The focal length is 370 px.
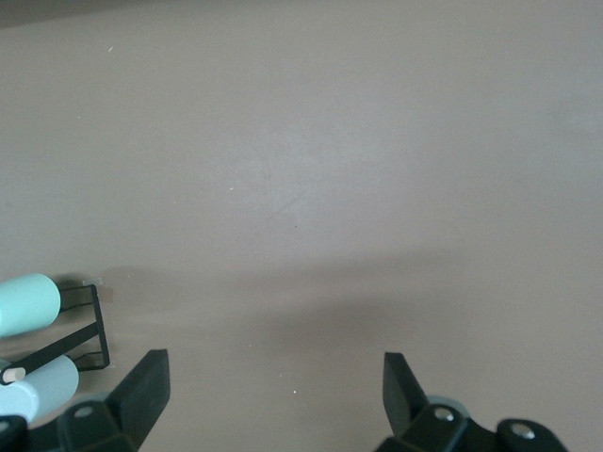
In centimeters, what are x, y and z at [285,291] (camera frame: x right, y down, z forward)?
(-2.9, 9.8, 55.7)

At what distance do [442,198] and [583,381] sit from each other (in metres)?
0.360

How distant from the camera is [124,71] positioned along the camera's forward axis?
1.776 feet

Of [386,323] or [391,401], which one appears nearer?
[391,401]

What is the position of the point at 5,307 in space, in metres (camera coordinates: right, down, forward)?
(-0.342, 0.092, 0.414)

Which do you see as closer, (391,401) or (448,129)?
(391,401)

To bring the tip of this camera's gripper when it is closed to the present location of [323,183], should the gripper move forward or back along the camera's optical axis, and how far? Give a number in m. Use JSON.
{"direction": "forward", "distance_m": 0.382}

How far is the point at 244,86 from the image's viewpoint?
539 mm

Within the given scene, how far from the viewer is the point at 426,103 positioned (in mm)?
536

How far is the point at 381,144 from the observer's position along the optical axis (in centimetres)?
54.1

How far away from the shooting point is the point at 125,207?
0.554m

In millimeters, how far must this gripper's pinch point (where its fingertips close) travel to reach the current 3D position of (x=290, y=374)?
435

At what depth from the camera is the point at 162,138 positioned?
54.6cm

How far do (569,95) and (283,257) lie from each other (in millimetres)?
486

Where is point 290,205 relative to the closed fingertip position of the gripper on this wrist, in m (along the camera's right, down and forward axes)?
(-0.009, -0.092, 0.385)

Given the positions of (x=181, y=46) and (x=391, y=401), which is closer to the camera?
(x=391, y=401)

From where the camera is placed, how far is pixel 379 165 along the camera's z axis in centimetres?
54.3

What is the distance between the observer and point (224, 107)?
542 mm

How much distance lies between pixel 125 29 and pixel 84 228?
0.306m

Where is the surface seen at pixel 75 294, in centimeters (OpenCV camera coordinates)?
(-35.5, 10.4, 56.2)

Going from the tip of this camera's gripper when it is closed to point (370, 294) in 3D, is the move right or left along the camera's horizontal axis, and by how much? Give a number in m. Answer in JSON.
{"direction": "right", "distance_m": 0.112}

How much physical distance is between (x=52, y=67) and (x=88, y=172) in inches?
6.51

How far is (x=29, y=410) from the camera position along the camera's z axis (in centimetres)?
41.5

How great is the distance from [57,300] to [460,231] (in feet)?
1.889

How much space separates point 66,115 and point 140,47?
0.153 metres
